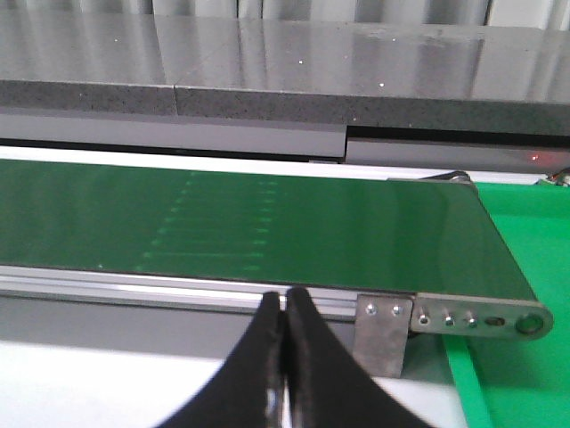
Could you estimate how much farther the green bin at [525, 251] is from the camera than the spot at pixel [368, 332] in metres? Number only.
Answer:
0.14
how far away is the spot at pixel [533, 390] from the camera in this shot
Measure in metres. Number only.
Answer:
0.29
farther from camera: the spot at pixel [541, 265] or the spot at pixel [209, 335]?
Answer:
spot at pixel [541, 265]
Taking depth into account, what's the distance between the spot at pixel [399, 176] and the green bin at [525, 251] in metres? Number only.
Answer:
0.18
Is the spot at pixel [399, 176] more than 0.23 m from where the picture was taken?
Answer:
Yep.
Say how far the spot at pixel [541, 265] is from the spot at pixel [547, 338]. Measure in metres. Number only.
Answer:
0.10
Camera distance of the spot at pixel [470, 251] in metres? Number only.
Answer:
0.30
